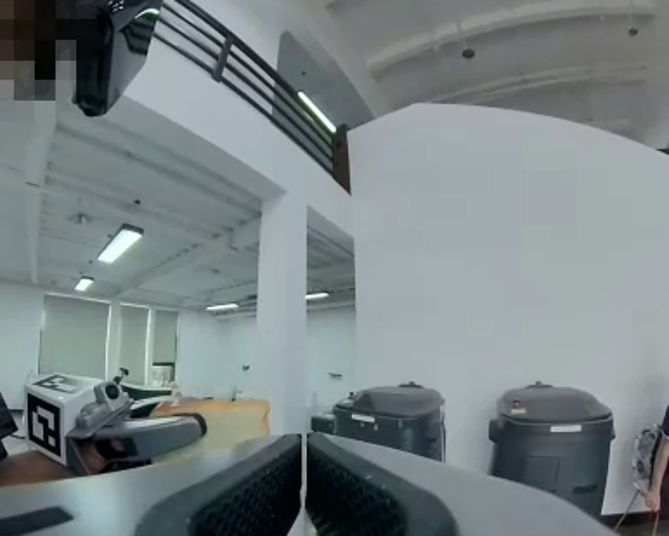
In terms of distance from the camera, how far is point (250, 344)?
5.623 meters

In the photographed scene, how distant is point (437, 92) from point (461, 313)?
16.721ft

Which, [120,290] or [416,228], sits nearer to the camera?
[416,228]

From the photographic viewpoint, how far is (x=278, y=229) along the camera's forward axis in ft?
5.346

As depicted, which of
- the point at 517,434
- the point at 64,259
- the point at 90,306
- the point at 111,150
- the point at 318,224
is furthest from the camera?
the point at 90,306

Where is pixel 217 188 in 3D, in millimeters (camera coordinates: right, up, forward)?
(-918, 663, 1970)

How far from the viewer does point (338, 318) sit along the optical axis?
506.7 centimetres

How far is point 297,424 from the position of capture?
4.507 ft

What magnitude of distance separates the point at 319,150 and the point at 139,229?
1.818m

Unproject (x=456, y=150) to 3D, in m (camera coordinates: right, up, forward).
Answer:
(1.051, 1.021, 2.149)

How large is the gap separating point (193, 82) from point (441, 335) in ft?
7.443

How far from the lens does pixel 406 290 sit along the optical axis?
6.939 feet

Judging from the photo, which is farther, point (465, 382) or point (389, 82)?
point (389, 82)

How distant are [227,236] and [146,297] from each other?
3742 millimetres

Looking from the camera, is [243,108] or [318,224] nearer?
[243,108]

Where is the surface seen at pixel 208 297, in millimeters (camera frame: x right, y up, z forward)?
(-2708, -594, 5244)

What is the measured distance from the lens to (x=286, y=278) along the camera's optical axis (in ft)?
5.009

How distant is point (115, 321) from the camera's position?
4.406 metres

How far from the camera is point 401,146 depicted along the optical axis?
2426 millimetres

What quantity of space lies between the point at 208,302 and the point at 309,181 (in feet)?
14.333

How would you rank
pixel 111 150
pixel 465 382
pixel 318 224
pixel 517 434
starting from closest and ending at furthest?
pixel 517 434 → pixel 111 150 → pixel 465 382 → pixel 318 224

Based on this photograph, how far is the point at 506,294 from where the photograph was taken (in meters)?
1.748

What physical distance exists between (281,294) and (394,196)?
1.439m
